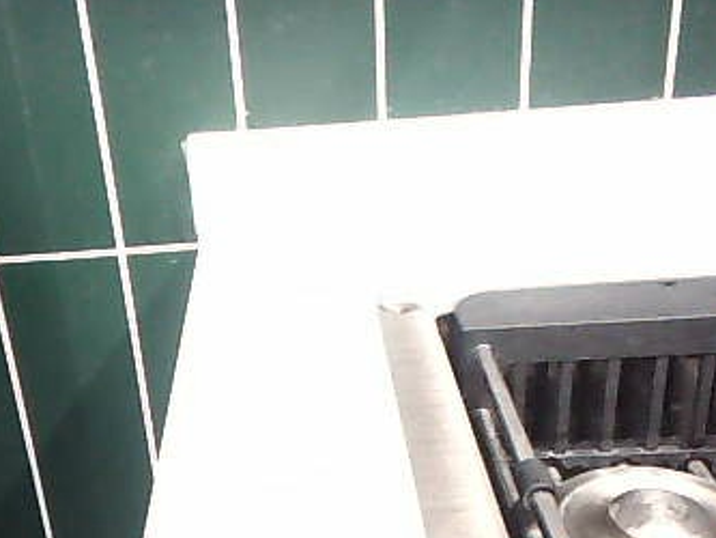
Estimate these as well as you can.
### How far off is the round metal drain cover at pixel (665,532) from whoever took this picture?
Around 37.4 cm.

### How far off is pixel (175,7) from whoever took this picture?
Around 51.4 cm.

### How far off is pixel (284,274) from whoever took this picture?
Around 49.8 cm.

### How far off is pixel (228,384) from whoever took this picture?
Around 38.8 cm.

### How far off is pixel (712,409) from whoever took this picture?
Around 44.2 cm.

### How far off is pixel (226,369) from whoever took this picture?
Around 40.0 cm.

